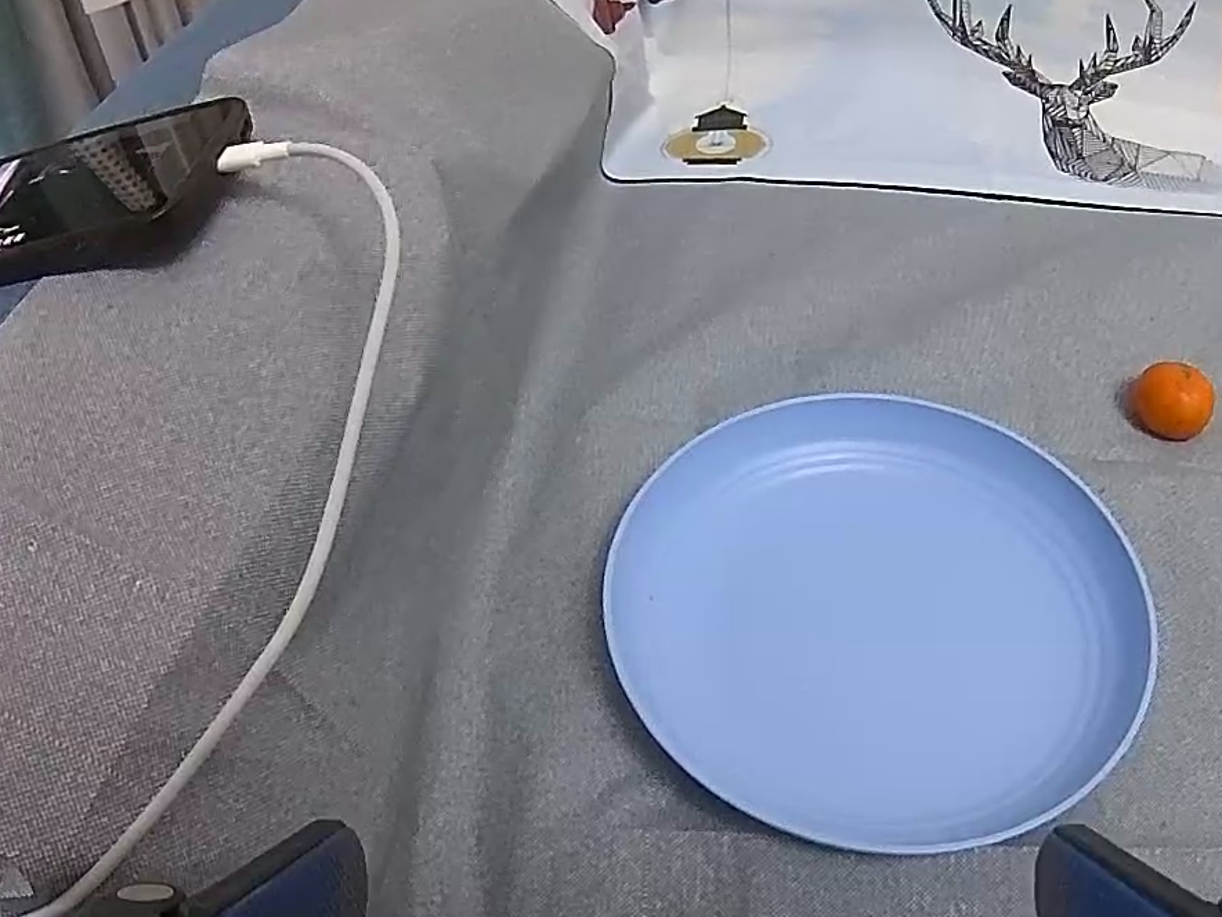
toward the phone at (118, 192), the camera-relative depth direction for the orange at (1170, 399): closer
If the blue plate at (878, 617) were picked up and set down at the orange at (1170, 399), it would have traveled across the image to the right.
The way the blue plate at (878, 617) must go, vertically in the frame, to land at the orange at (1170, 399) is up.
